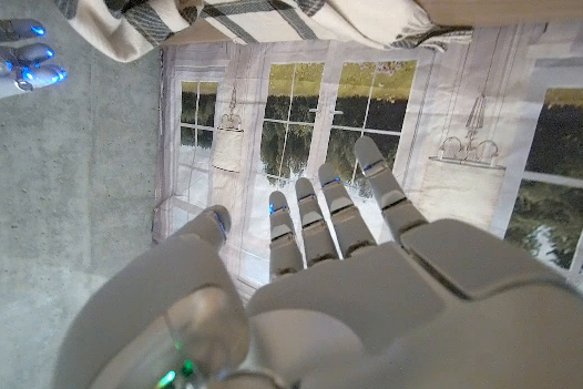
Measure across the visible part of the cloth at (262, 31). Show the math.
Actual size ≈ 57.8 cm
Opposite edges: (78, 31), (470, 31)
Size in pixels = 470 - 78 = 392 px
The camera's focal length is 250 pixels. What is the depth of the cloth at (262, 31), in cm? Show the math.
Depth = focal length * actual size / size in pixels = 250 * 57.8 / 392 = 36.9 cm
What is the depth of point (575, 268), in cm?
36.0
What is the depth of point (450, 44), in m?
0.429
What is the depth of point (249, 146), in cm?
67.9
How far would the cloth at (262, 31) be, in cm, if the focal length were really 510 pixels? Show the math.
Depth = focal length * actual size / size in pixels = 510 * 57.8 / 392 = 75.2 cm
